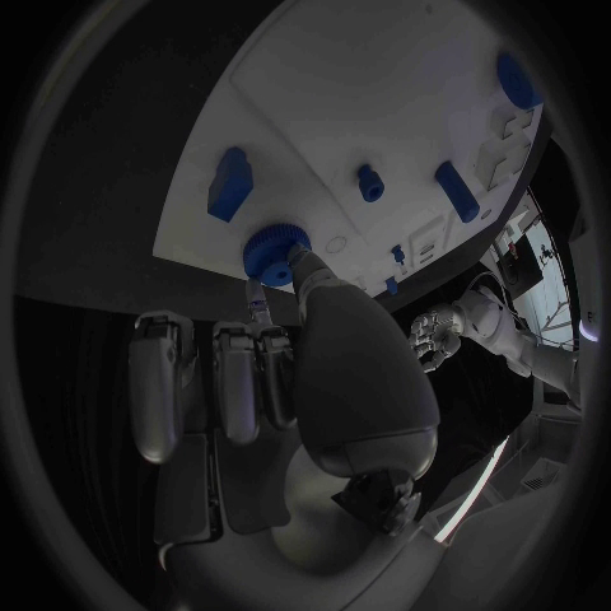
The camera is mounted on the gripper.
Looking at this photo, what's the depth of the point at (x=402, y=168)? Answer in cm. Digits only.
8.6
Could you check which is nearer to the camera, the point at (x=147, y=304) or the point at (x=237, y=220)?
point at (x=237, y=220)
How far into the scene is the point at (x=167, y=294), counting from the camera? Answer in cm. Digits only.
15.0
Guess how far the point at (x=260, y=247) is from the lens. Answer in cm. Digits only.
12.1
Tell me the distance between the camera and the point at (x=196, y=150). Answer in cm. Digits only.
6.1
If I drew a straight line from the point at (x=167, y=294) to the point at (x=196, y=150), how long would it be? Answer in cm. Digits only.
13.7
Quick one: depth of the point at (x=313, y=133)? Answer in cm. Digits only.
6.1
